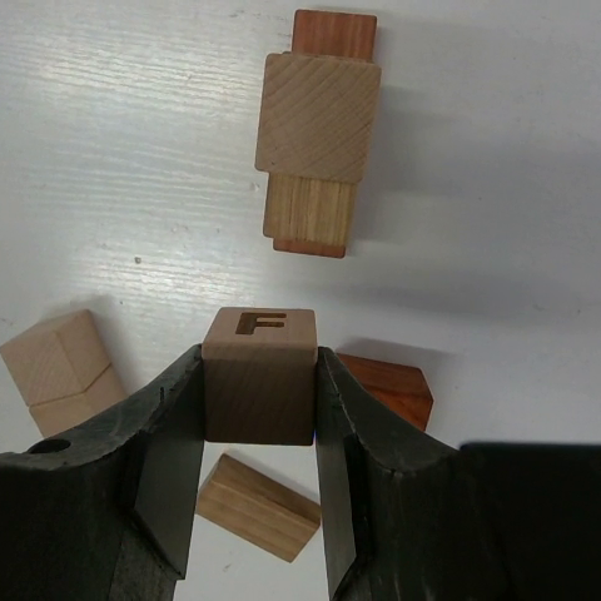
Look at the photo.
**To put a marker next to the wood block near <239, 500> on the side farthest from the light brown cube near <53, 362>, should it go on the left or right of the wood block near <239, 500> in the photo?**
Right

**Should a planner that only sees the left half of the picture be able to grasp the light brown cube near <53, 362>?**
Yes

